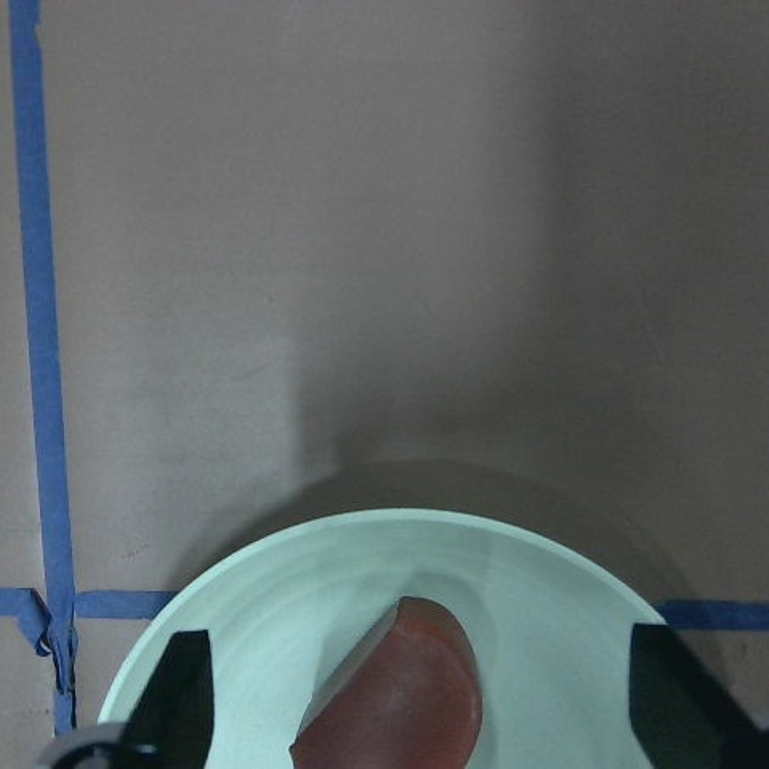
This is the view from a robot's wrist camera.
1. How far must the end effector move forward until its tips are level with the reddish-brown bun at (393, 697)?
0.039 metres along the approach axis.
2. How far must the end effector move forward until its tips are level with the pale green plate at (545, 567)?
0.061 metres along the approach axis.
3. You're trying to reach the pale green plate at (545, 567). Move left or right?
Right for the pale green plate at (545, 567).
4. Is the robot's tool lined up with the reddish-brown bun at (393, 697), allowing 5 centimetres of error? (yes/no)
yes
